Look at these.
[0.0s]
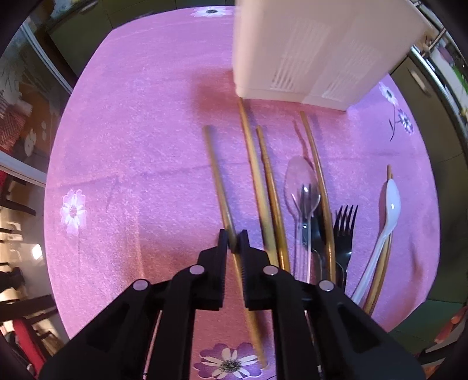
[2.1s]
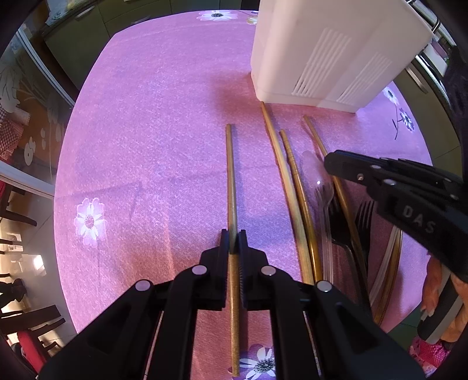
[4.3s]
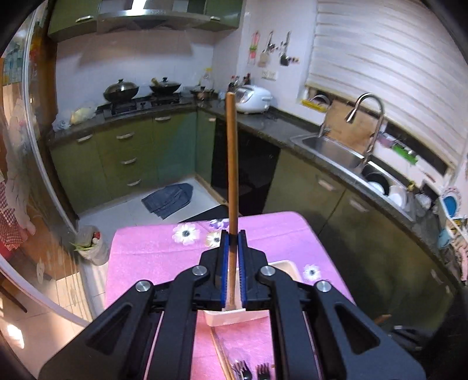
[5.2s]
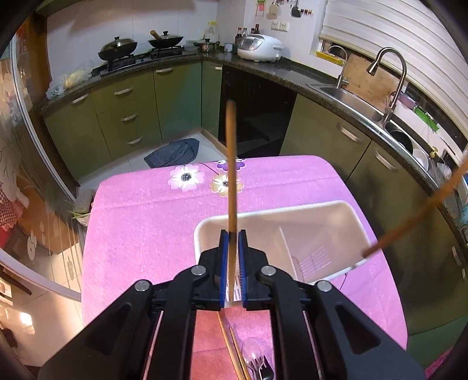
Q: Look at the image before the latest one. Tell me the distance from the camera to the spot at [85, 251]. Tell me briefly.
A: Around 81.9 cm.
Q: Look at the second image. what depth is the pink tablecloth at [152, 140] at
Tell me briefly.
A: 14.1 cm.
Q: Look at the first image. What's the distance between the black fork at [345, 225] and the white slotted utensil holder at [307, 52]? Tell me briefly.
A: Estimated: 14.4 cm.
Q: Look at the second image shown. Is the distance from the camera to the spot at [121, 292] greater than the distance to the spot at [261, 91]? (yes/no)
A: No.
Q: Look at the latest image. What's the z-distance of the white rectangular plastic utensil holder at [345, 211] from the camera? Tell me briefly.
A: Roughly 14.6 cm.
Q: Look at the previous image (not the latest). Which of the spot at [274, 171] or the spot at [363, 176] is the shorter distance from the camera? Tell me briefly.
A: The spot at [363, 176], I think.
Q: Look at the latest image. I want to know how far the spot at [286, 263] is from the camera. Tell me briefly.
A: Roughly 15.1 cm from the viewpoint.
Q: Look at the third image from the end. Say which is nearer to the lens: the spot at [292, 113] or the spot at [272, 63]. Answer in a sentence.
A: The spot at [272, 63] is in front.
